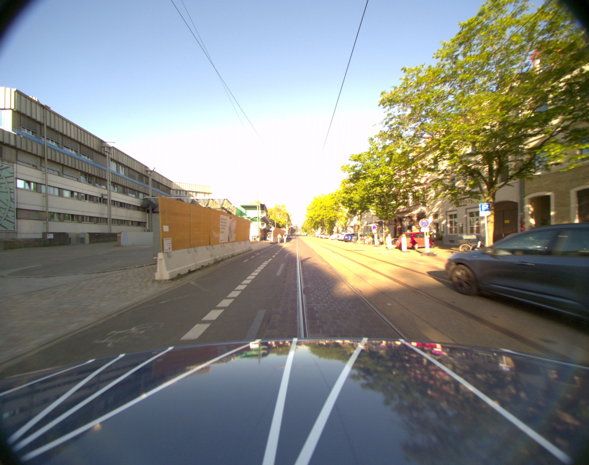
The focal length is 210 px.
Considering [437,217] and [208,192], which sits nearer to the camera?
[437,217]

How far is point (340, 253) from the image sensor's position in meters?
17.4

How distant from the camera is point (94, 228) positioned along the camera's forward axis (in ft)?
97.1

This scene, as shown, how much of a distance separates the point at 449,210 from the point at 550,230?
27.6ft

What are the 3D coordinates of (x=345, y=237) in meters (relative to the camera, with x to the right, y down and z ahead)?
(8.88, 0.55, 36.70)

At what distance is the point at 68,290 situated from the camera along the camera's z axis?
6.60 m

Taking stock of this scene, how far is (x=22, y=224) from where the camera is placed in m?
20.7

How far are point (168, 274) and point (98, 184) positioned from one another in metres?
35.1

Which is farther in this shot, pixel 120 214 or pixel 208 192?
pixel 208 192

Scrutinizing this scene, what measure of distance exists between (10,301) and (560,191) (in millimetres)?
23766

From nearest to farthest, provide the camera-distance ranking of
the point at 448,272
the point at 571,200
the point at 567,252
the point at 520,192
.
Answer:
1. the point at 567,252
2. the point at 448,272
3. the point at 571,200
4. the point at 520,192

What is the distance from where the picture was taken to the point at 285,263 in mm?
11576

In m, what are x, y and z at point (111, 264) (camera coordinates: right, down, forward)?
(-10.04, 1.64, 11.25)

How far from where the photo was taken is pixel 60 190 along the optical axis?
2496 cm

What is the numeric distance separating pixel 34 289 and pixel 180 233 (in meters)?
4.47

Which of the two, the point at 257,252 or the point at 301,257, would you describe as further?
the point at 257,252

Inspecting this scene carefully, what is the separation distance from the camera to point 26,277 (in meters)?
8.29

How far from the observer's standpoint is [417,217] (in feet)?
84.7

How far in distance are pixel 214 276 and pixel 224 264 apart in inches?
135

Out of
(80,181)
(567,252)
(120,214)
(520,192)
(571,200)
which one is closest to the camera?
(567,252)

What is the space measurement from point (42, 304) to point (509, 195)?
23.9 m

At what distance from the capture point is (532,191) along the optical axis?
1313 centimetres

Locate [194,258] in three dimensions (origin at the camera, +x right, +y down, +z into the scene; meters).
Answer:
(-4.65, 1.10, 9.53)
